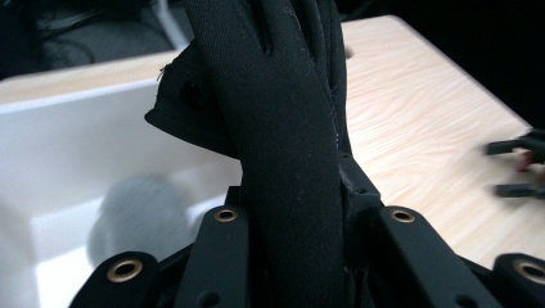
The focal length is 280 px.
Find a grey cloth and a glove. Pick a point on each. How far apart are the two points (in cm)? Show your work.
Grey cloth: pixel (134, 212), depth ≈ 30.3 cm
Glove: pixel (283, 129), depth ≈ 7.0 cm
Difference across the image ≈ 16.9 cm
Depth difference = 30.3 - 7.0 = 23.3 cm
Straight-line distance = sqrt(difference across the image^2 + depth difference^2) = sqrt(16.9^2 + 23.3^2) = 28.8 cm
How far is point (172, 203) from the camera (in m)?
0.32
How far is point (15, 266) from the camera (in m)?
0.25
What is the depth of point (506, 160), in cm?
47.7
